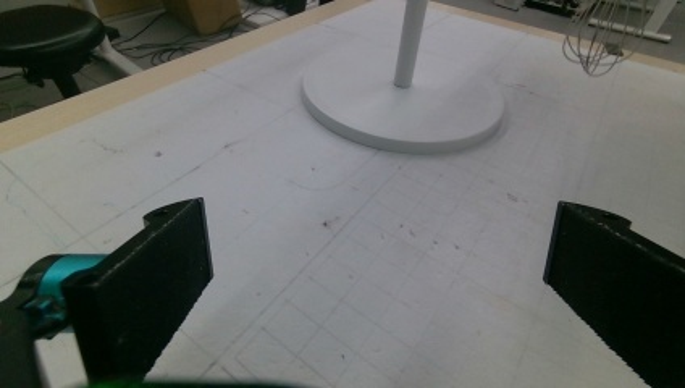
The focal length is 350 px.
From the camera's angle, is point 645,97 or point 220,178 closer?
point 220,178

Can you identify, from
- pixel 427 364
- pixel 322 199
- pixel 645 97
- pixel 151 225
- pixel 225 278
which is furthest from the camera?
pixel 645 97

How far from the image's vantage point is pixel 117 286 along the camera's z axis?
0.060 meters

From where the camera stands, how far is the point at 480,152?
31.1 centimetres

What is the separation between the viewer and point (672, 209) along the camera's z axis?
272 millimetres

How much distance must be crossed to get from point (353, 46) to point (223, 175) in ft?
0.843

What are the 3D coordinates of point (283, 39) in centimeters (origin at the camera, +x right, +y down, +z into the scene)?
(-8.0, -20.8, 47.0)

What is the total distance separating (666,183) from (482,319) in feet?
0.759

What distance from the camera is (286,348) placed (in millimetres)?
181

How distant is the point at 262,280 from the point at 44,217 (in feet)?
0.521

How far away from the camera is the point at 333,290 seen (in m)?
0.207

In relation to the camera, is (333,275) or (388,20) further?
(388,20)

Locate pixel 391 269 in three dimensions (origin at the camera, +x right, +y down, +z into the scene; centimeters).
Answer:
(3.1, 4.7, 22.0)

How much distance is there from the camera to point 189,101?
1.143 feet

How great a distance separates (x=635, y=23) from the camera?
2278mm

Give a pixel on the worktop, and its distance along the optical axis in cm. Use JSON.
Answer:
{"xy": [340, 267], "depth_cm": 21.8}

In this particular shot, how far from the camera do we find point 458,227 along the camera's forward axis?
0.247 meters

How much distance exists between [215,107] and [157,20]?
2.272 m
